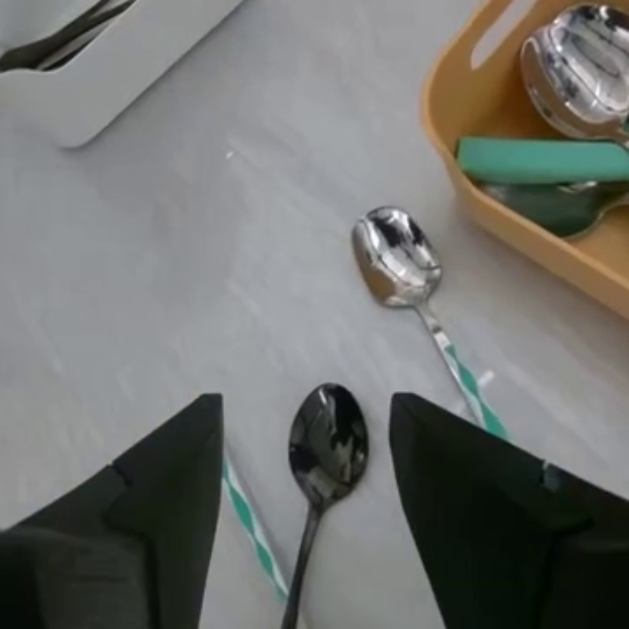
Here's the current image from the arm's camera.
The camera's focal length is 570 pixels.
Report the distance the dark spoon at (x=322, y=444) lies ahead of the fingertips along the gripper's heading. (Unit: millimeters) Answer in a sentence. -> To be level with the dark spoon at (x=322, y=444), the gripper must still advance 128 millimeters.
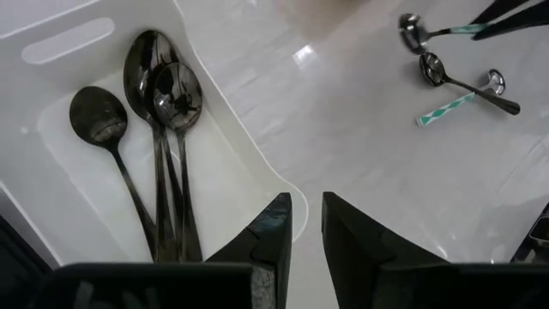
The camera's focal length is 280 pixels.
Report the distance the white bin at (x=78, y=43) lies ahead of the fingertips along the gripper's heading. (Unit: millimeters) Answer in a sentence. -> To be level with the white bin at (x=78, y=43), the gripper must still advance 112 millimeters.
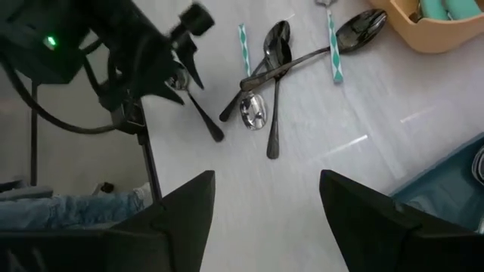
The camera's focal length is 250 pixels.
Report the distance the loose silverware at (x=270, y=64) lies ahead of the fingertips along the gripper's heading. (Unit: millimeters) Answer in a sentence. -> To be level with the loose silverware at (x=270, y=64), the gripper must still advance 271 millimeters.
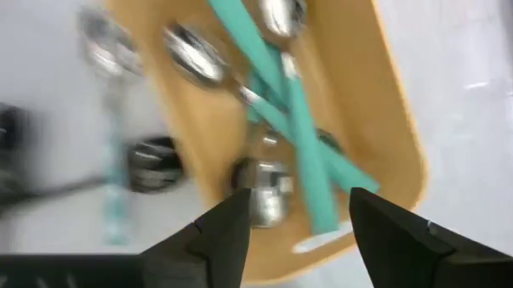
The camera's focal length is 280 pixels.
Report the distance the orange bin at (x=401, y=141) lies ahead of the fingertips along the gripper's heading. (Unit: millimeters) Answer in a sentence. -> To be level with the orange bin at (x=401, y=141), the gripper must still advance 76 millimeters.
